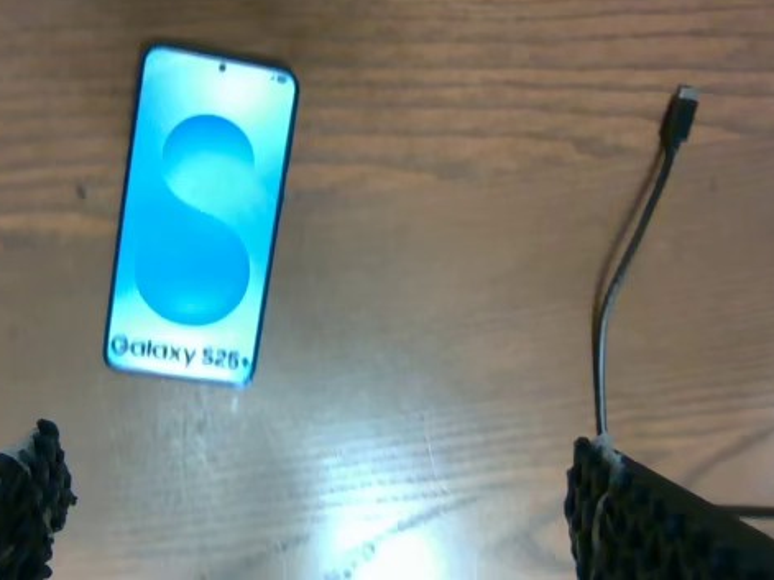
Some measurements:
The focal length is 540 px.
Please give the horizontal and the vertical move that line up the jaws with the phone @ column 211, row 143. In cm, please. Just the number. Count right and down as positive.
-5.3, -2.1
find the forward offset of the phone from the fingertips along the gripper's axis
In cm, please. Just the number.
18.5
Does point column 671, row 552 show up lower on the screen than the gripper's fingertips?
yes
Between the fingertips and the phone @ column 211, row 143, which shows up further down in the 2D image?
the fingertips
